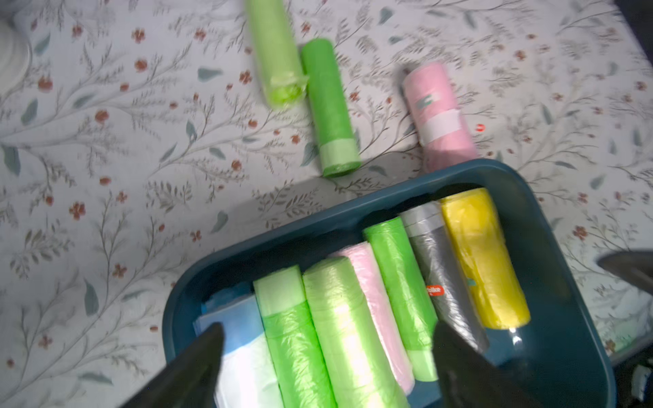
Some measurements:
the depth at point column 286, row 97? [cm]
27.4
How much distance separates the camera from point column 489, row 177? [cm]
23.8
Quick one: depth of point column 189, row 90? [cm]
28.2
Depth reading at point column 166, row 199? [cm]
25.9
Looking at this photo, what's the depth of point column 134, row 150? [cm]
26.4
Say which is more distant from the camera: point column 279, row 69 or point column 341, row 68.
point column 341, row 68
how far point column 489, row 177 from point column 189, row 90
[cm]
35.6
